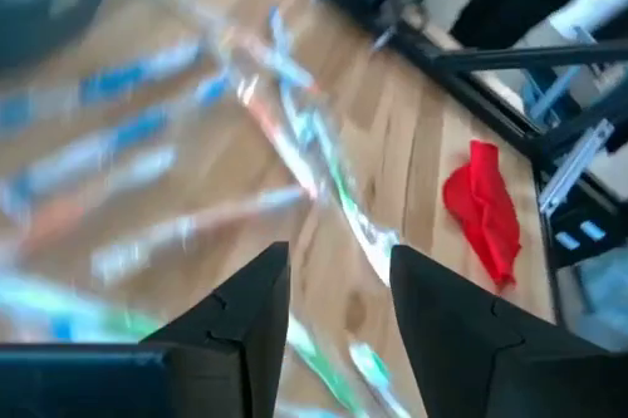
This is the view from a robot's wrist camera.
- how far is the grey bin at pixel [15, 15] in front of gripper along the direction its pointing
Options: 297 mm | 141 mm | 623 mm
- 141 mm
- Where does the grey bin at pixel [15, 15] sit laterally compared with the fingertips?
Options: right 166 mm | left 166 mm
- left 166 mm
- vertical offset of the grey bin at pixel [15, 15] from the tool axis in the gripper frame?
Options: down 73 mm | up 73 mm
- up 73 mm
